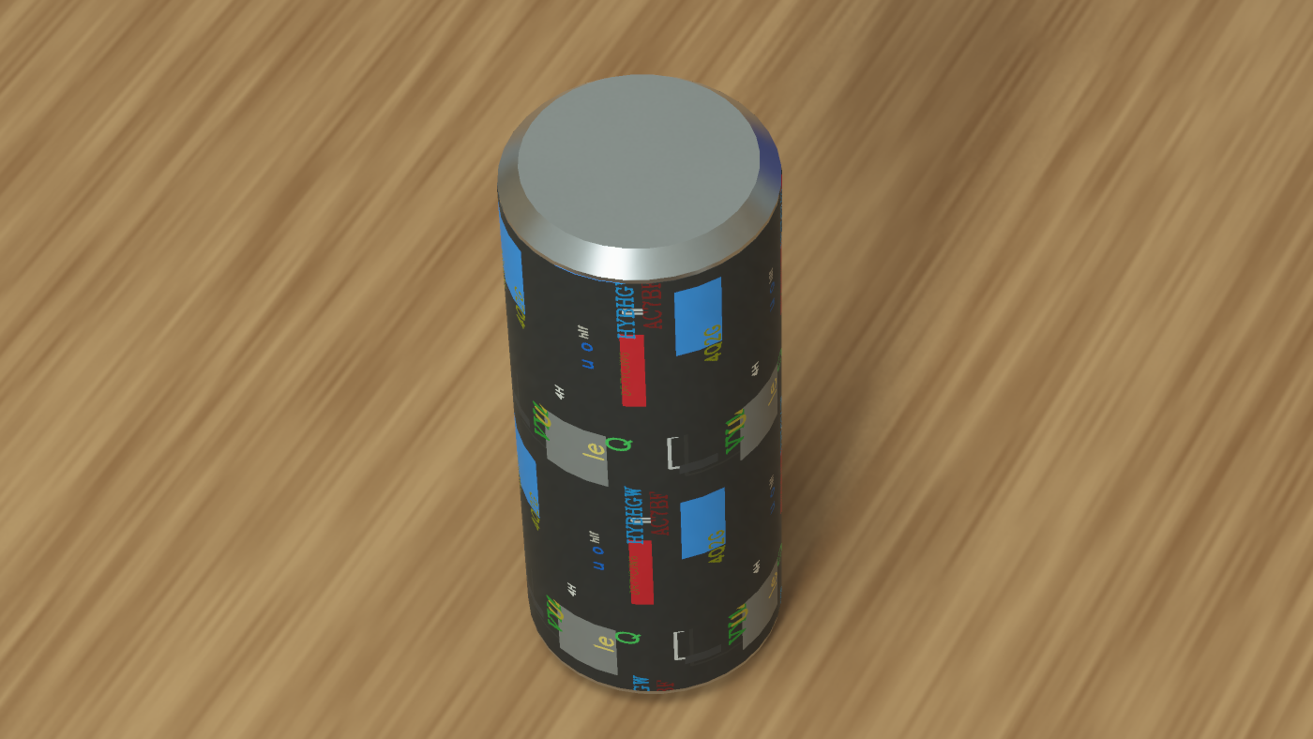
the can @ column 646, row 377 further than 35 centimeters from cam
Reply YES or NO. YES
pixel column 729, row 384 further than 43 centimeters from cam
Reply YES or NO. YES
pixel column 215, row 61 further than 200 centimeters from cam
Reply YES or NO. NO
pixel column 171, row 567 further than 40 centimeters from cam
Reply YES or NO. YES
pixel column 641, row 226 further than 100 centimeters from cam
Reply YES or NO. NO
